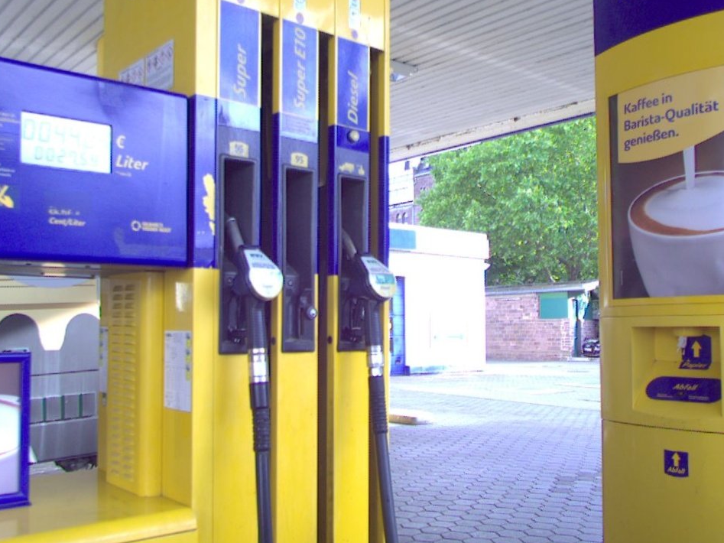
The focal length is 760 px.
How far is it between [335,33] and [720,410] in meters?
14.8

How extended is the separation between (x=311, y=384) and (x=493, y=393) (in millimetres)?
8151

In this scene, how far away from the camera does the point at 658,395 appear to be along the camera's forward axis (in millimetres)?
17743

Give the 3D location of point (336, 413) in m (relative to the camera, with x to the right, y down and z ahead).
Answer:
(-0.35, 1.91, 10.58)

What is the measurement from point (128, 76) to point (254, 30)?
19.0 inches

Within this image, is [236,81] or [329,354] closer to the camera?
[236,81]

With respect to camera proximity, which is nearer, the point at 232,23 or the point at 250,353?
the point at 232,23

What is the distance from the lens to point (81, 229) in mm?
1266

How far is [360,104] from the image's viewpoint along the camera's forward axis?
2.03 m

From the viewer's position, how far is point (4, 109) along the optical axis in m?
1.20

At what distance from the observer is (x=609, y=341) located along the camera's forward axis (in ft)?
12.7

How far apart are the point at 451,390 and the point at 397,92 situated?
1685 centimetres

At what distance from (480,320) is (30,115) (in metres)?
24.9

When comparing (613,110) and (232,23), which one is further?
(613,110)

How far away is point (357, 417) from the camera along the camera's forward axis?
1085cm

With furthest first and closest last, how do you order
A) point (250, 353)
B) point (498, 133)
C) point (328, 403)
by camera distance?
point (250, 353) → point (498, 133) → point (328, 403)

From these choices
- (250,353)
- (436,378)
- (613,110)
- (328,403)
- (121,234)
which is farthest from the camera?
(436,378)

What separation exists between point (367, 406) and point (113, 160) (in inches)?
388

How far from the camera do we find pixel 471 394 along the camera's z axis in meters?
16.9

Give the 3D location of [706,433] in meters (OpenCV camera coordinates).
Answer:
(4.92, 2.23, 10.98)

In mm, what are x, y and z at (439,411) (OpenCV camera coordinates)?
(1330, 2308, 12930)

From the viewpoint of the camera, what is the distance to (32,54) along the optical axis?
48.4 inches

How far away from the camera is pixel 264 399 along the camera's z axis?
15064mm
